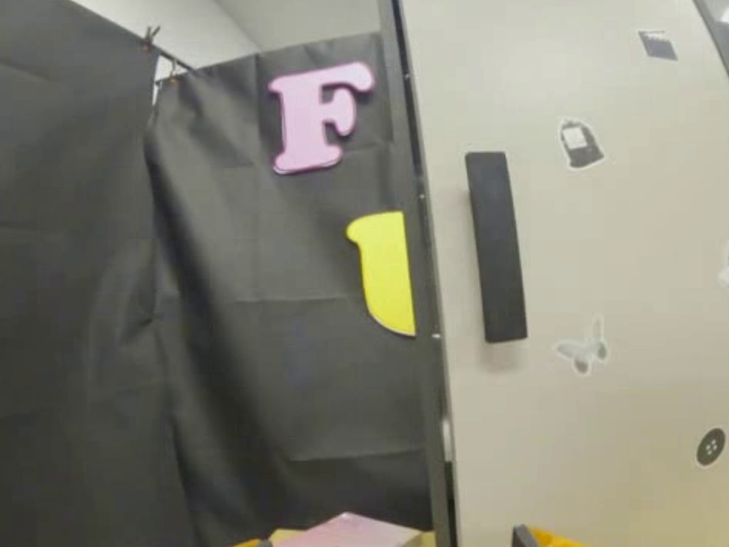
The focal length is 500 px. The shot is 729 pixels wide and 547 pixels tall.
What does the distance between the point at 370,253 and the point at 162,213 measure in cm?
55.0

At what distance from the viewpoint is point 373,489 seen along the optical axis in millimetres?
955

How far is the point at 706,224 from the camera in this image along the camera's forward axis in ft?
1.255

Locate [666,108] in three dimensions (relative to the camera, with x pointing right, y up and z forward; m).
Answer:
(0.295, 0.187, 0.394)

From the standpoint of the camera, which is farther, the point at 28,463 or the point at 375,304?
the point at 375,304

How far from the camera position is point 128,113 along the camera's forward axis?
1.174 metres

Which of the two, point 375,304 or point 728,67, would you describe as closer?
point 728,67

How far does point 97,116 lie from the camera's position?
1.064 metres

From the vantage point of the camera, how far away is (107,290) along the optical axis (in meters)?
1.004

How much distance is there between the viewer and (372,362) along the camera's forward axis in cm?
103.1

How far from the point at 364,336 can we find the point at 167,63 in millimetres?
1236

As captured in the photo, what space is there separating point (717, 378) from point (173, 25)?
258.5 centimetres

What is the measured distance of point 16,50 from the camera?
78.9 centimetres

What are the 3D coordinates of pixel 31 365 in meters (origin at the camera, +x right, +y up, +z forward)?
(-0.639, -0.197, 0.772)

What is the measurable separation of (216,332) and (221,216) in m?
0.322

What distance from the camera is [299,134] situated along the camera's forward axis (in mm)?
1233

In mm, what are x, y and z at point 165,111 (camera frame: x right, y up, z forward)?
(-582, 534, 1284)

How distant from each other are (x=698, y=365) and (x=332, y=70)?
1225 mm

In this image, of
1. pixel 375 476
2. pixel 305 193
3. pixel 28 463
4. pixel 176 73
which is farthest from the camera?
pixel 176 73

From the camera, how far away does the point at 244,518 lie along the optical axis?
98.7 cm

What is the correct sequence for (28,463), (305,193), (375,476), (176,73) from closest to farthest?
(28,463) → (375,476) → (305,193) → (176,73)

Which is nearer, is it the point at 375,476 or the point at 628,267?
the point at 628,267

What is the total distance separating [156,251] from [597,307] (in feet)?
3.458
